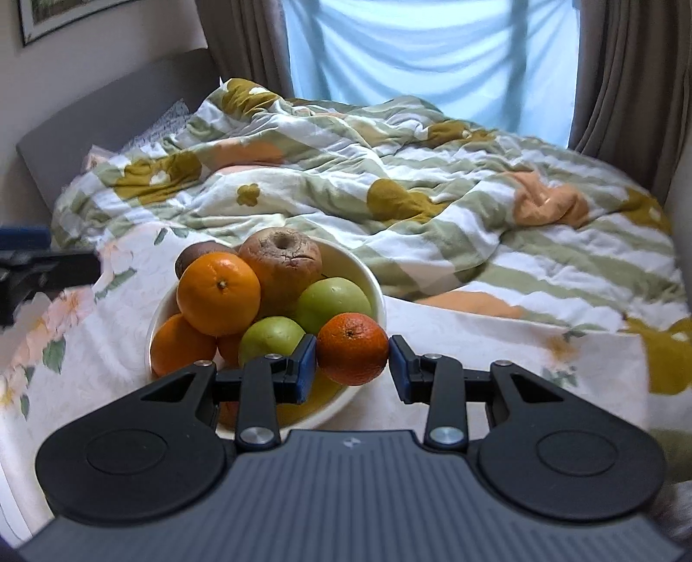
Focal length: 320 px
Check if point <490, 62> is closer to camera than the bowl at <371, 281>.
No.
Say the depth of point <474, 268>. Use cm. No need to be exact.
About 54 cm.
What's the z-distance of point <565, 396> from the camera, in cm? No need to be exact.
About 6 cm.
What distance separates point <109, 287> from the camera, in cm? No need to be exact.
About 33 cm.
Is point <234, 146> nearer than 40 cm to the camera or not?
No.
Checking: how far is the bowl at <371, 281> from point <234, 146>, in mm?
About 804 mm.
